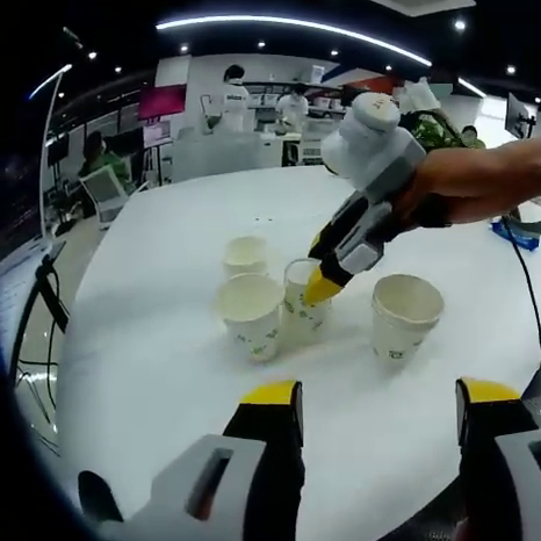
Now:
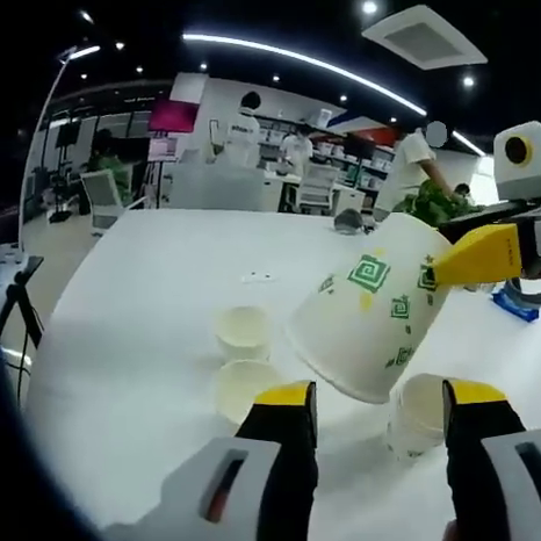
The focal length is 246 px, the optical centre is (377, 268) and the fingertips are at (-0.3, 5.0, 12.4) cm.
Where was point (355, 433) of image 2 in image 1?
[343, 341]
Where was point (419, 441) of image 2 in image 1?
[399, 336]
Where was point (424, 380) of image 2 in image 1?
[405, 280]
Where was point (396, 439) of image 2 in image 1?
[379, 341]
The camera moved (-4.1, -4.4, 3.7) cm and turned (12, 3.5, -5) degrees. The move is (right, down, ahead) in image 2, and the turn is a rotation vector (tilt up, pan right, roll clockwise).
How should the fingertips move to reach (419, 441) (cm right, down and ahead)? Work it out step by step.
Match in image 1: (399, 336)
Lens distortion: too large to triangulate
Estimated depth ≈ 18.8 cm
Right of the camera ≈ 4.0 cm
Down from the camera ≈ 16.4 cm
From the fingertips = (right, down, depth) - fingertips = (4.0, 16.4, 18.8) - (-0.3, 5.0, 12.4) = (4.3, 11.4, 6.4) cm
If I closed now, would that point be between the fingertips? no
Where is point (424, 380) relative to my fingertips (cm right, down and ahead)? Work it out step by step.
Match in image 1: (405, 280)
Lens distortion: too large to triangulate
Estimated depth ≈ 23.0 cm
Right of the camera ≈ 4.8 cm
Down from the camera ≈ 11.4 cm
From the fingertips = (right, down, depth) - fingertips = (4.8, 11.4, 23.0) - (-0.3, 5.0, 12.4) = (5.1, 6.4, 10.6) cm
If I closed now, would that point be between the fingertips? no
